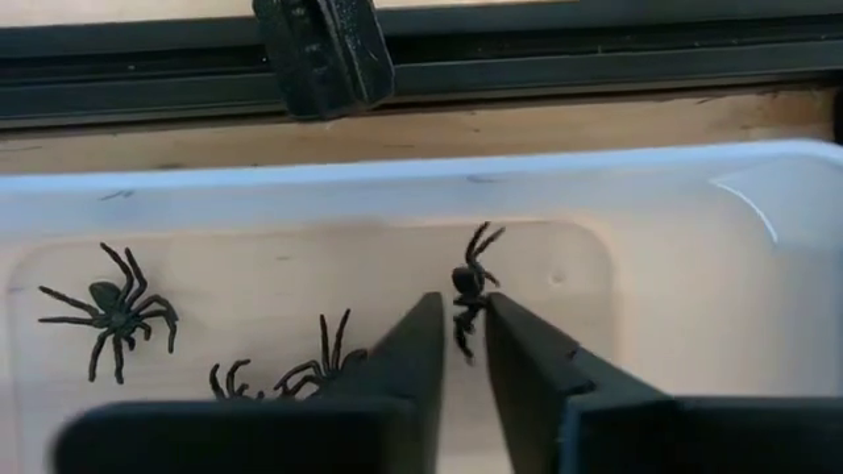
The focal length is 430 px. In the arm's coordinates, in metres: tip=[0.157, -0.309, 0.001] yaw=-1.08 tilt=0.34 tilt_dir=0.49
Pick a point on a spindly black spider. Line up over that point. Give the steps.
Spindly black spider: pixel (469, 286)
Going straight down, the gripper lands at: (469, 306)
Offset right in the image ~ 0.000 m
Offset up in the image ~ 0.006 m
Image right, in the arm's axes = (cos(yaw), sin(yaw)) = (cos(-1.08), sin(-1.08)) = (0.471, -0.882)
Image up, in the arm's axes = (-sin(yaw), cos(yaw)) = (0.882, 0.471)
Move = offset right * image right + offset up * image up = 0.000 * (0.471, -0.882) + 0.006 * (0.882, 0.471) = (0.005, 0.003) m
Goal = tip + move = (0.157, -0.309) + (0.005, 0.003) = (0.162, -0.306) m
Distance to move = sqrt(0.005**2 + 0.003**2) = 0.006 m
Lined up before the move (within 0.02 m)? 0.006 < 0.02, so yes
